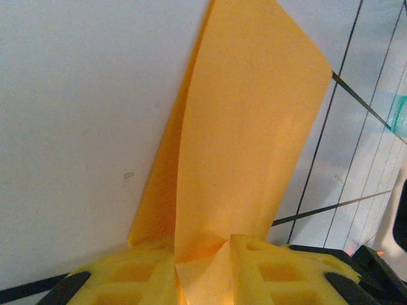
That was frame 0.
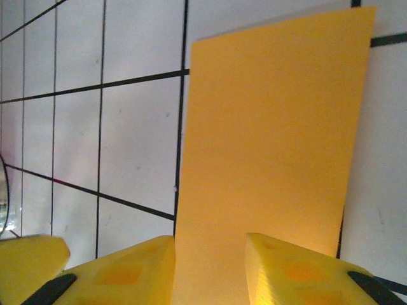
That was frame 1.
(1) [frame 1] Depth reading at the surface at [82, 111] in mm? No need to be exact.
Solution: around 249 millimetres
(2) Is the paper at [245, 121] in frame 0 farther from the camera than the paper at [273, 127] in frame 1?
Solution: no
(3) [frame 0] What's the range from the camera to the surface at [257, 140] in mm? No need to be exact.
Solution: around 118 millimetres
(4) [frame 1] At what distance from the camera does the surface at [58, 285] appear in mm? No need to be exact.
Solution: around 60 millimetres
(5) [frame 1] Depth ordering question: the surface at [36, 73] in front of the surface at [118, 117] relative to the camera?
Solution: no
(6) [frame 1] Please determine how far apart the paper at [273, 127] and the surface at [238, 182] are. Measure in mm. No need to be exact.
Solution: around 36 millimetres
